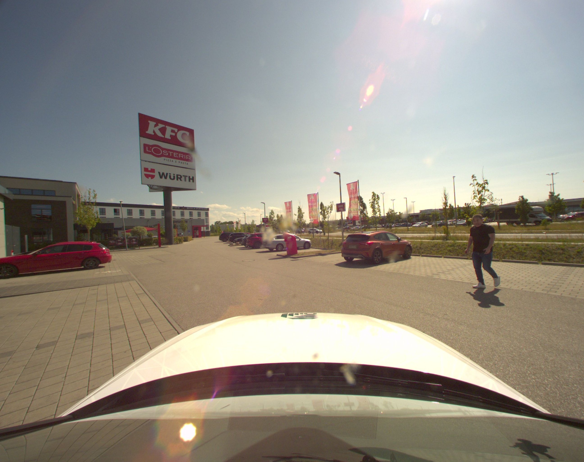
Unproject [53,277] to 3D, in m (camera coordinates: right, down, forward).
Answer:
(-10.55, 2.04, 9.50)

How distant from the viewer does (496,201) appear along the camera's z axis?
34948 millimetres

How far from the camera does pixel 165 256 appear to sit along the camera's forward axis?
1765 centimetres

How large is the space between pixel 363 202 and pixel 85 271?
30.1 m

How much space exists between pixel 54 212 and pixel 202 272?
32294 mm

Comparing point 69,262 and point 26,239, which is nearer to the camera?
point 69,262

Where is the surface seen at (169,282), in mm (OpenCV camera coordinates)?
(-4352, 1777, 7499)

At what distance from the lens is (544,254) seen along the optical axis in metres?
13.1

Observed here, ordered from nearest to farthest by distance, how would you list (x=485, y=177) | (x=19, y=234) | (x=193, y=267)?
(x=193, y=267)
(x=485, y=177)
(x=19, y=234)

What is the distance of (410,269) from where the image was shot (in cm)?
823

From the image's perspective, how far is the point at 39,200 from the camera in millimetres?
26688

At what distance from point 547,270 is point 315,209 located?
2297cm

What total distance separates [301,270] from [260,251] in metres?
11.1

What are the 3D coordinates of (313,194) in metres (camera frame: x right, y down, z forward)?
(2.37, -4.64, 29.21)

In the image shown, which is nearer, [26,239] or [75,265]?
[75,265]

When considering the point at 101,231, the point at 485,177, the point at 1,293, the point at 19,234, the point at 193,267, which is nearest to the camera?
the point at 1,293

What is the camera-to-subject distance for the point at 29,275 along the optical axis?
10.3 metres

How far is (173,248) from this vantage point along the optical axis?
1156 inches

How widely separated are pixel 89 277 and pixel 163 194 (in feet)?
100

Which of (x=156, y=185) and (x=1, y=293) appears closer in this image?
(x=1, y=293)

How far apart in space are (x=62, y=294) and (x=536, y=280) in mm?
13411

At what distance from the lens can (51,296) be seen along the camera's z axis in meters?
6.03

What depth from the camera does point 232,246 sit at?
27.4m
